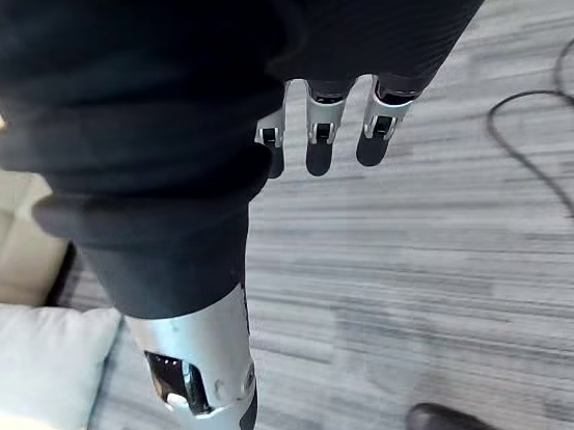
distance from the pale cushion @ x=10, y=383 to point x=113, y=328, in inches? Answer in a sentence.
Point x=113, y=328 lies at a distance from the pale cushion @ x=10, y=383 of about 9.0 inches.

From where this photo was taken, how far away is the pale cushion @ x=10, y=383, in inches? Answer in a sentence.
From the lens, the pale cushion @ x=10, y=383 is about 25.1 inches away.

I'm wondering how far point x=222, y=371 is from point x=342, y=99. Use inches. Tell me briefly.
Straight-line distance, point x=342, y=99 to point x=222, y=371: 5.1 inches.

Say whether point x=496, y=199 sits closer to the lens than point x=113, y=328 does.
yep

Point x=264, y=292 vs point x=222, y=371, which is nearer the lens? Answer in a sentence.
Of point x=222, y=371 and point x=264, y=292, the one nearer the lens is point x=222, y=371.

